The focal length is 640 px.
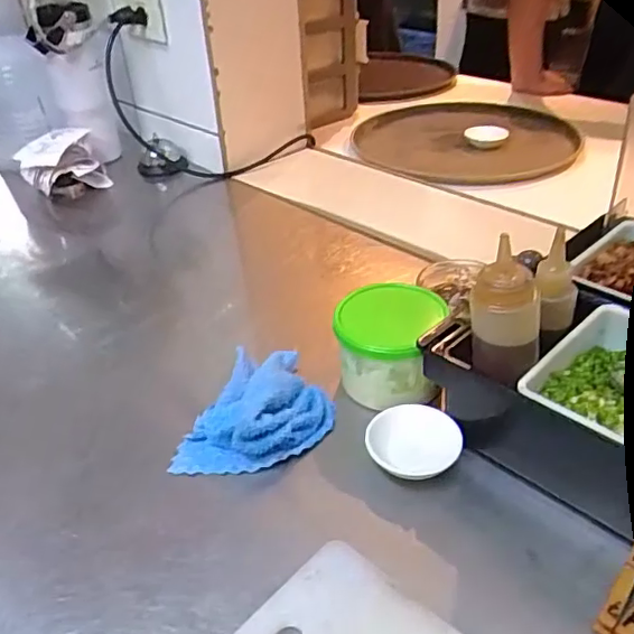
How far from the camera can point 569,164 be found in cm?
98.4

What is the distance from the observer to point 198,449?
1.751ft

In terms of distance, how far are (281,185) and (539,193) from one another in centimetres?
39.5

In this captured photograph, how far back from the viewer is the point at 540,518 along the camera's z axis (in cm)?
46.4

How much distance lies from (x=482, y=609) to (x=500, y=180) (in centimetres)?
70.2

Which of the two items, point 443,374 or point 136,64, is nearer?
point 443,374

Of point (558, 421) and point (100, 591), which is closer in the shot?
point (100, 591)

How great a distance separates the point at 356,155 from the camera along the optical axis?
41.38 inches

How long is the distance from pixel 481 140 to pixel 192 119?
0.481 m

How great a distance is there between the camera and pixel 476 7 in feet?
6.938

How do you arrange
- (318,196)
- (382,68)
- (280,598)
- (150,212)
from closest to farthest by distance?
(280,598) → (318,196) → (150,212) → (382,68)

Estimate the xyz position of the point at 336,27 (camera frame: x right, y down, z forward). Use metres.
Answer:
(0.037, -0.544, 1.197)

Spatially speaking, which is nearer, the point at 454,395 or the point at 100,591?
the point at 100,591

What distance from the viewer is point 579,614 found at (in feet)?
1.320

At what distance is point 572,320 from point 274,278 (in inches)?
25.25

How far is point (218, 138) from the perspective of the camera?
1001 mm

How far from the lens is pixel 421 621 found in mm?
387

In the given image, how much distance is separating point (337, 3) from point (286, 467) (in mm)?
947

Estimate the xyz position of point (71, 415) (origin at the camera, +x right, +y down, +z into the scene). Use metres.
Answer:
(-0.227, 0.090, 0.588)

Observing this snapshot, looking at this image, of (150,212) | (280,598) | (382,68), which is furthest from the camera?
(382,68)

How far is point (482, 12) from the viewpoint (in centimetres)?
216.8

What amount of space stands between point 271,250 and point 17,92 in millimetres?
492

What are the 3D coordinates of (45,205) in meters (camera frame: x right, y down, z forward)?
(-0.438, -0.180, 1.027)
